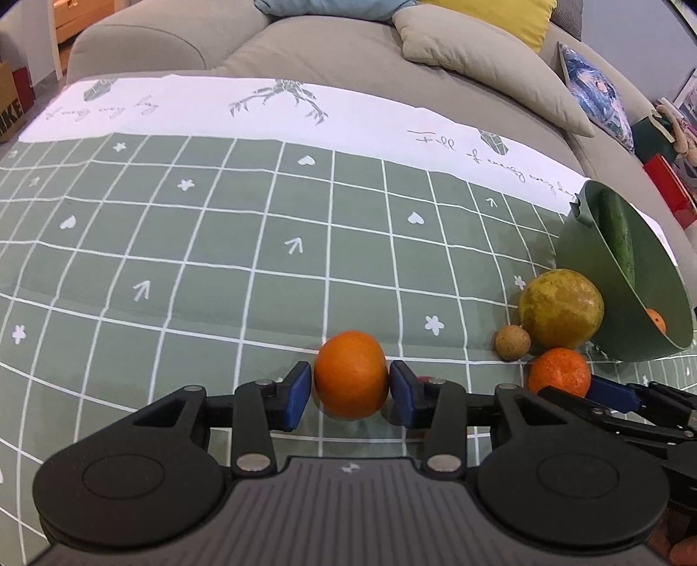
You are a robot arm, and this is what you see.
point column 319, row 464 depth - 0.061 metres
nearest to cam (point column 610, row 362|the checked tablecloth at column 218, row 261) - The checked tablecloth at column 218, row 261
point column 461, row 113 depth - 0.427 metres
